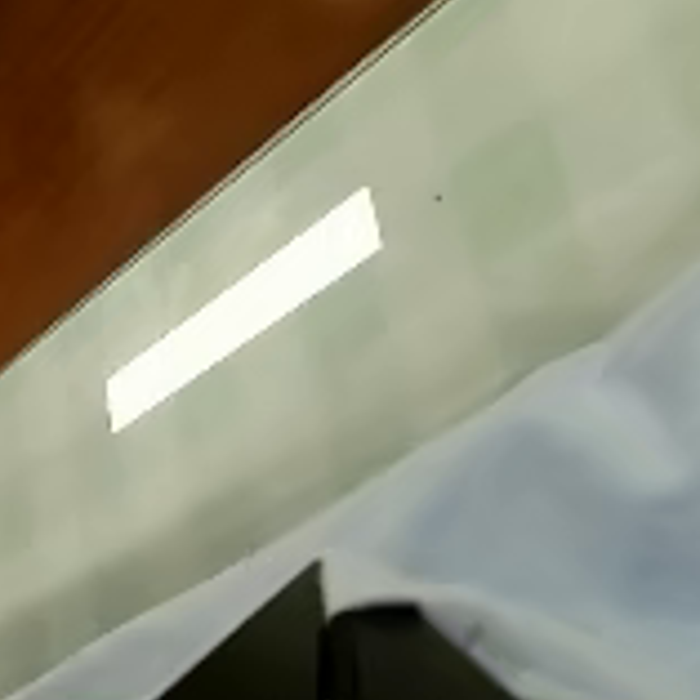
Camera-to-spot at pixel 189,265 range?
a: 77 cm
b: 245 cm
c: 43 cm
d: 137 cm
c
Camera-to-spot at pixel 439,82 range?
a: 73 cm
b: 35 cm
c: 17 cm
b
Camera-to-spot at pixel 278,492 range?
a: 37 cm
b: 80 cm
a
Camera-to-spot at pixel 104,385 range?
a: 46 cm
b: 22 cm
a
